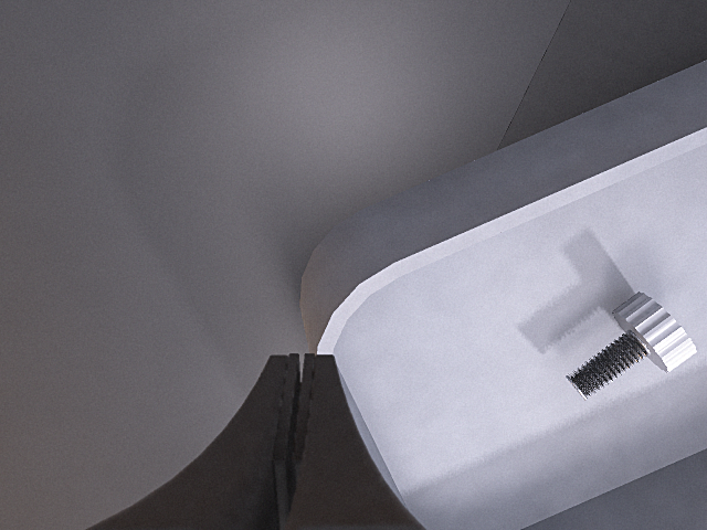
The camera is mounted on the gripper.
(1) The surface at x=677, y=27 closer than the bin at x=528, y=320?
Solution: yes
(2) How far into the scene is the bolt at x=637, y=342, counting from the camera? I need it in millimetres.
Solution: 290 millimetres
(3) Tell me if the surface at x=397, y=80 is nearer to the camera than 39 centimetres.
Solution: yes
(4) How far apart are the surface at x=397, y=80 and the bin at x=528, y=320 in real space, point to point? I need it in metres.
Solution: 0.139 metres
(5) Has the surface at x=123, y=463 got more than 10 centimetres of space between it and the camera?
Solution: yes
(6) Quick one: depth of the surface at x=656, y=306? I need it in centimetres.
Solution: 28.0 centimetres
